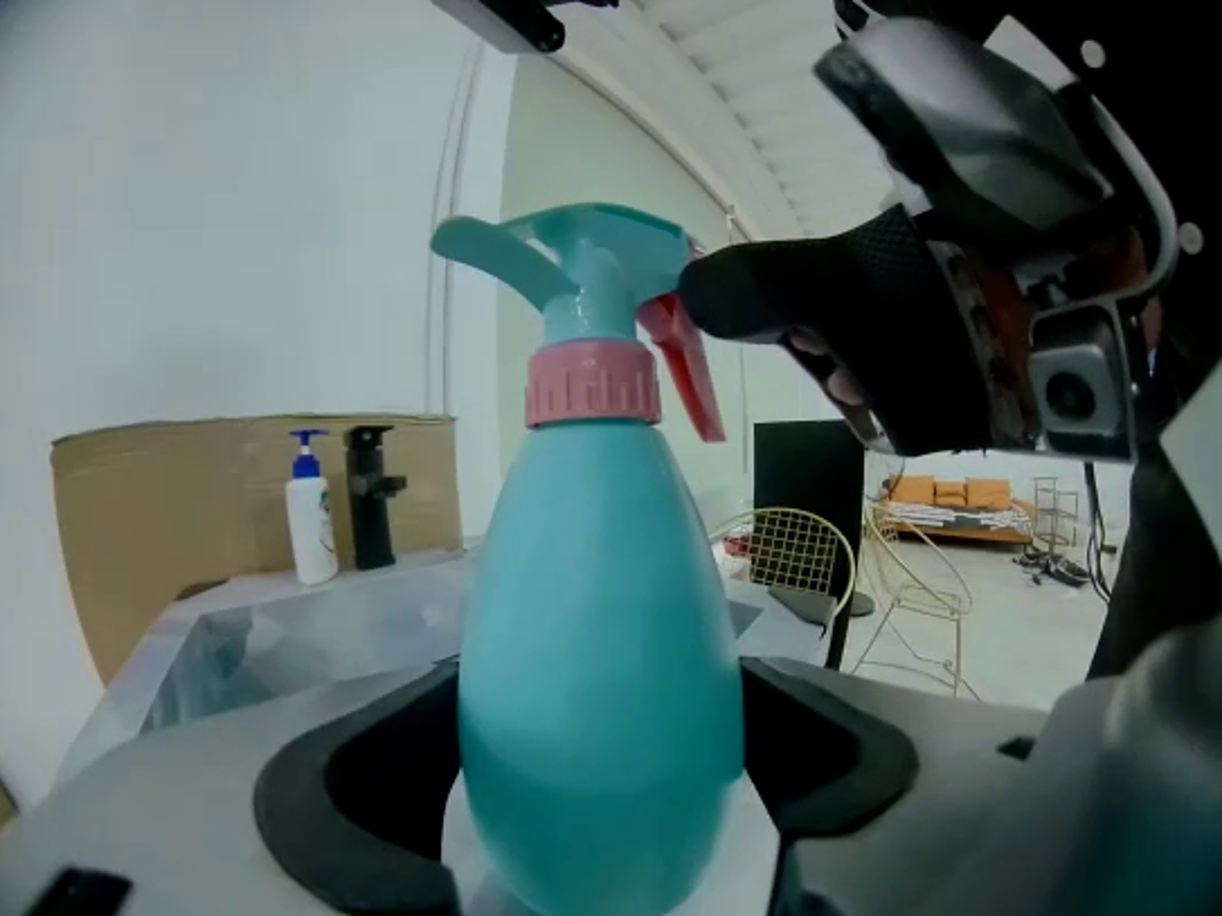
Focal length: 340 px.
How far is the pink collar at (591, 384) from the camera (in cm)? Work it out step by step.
Actual size ≈ 1.6 cm
Endpoints: (590, 340), (593, 419)
Apparent size = √((593 - 590)² + (419 - 340)²) = 79 px
Depth = focal length × actual size / apparent size = 340 × 1.6 / 79 = 6.9 cm
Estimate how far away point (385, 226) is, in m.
0.449
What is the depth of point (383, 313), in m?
0.478
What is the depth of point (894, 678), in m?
1.091
